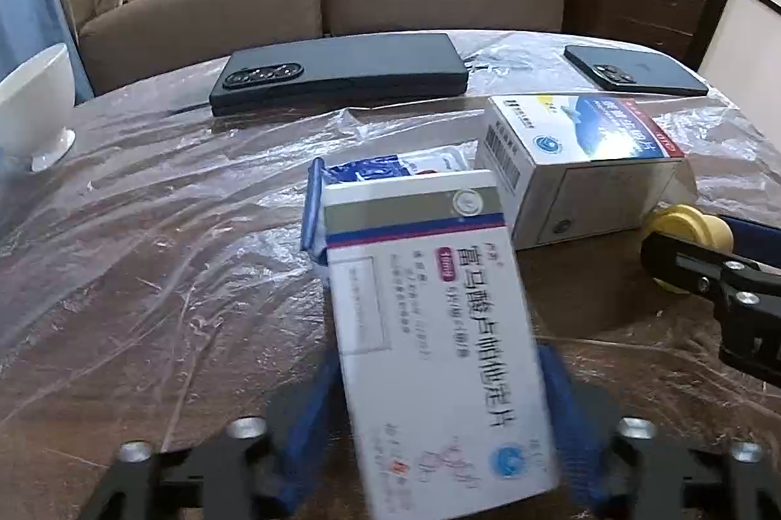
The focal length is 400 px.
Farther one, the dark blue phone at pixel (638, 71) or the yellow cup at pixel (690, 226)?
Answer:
the dark blue phone
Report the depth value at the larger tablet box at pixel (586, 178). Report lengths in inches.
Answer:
5.2 in
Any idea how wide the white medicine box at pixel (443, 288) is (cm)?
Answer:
4.8 cm
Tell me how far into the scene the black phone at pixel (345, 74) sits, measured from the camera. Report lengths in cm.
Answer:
20.2 cm
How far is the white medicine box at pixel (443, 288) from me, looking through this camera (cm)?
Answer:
9.8 cm
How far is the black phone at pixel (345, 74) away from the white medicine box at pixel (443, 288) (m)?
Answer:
0.160 m
